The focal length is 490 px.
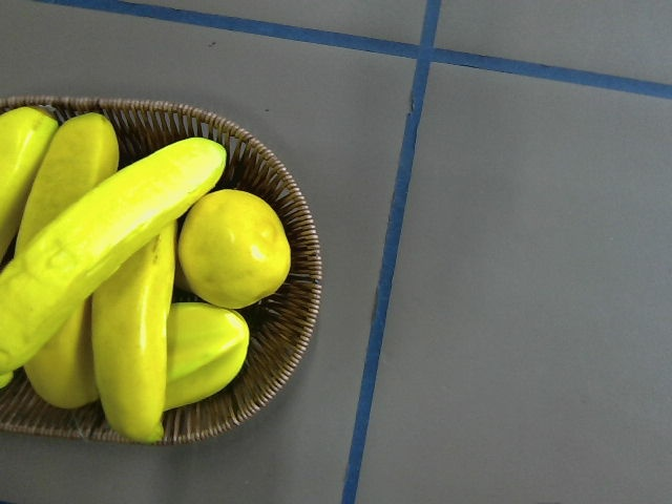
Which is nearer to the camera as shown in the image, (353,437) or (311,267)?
(311,267)

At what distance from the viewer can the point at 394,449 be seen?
372 millimetres

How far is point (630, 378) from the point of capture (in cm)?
36.4

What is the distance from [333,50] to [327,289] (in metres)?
0.185

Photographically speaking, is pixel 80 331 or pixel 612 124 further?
pixel 612 124

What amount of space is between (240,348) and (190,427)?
64 millimetres

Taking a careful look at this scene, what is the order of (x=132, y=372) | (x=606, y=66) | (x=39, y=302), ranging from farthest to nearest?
(x=606, y=66), (x=132, y=372), (x=39, y=302)

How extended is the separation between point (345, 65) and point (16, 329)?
283mm

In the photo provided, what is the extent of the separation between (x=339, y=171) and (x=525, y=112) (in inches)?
5.80

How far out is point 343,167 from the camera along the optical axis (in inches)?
14.80

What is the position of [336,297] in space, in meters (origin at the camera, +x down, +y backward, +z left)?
(0.036, -0.372, 0.001)

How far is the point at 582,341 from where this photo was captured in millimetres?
366

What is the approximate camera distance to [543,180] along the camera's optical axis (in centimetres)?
36.7

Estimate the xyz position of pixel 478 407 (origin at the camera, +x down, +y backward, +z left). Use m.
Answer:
(0.120, -0.370, -0.107)

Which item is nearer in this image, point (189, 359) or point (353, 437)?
point (189, 359)

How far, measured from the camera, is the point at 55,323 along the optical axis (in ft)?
0.761

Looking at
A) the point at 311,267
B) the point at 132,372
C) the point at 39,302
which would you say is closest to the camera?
the point at 39,302

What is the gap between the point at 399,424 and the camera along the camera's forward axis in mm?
372

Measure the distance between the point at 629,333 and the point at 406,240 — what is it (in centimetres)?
18.0

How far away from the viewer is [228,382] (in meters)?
0.297

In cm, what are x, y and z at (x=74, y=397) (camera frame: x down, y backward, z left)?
(8.5, -27.8, 15.1)

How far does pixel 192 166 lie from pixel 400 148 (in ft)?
0.551

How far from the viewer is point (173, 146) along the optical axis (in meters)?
0.277
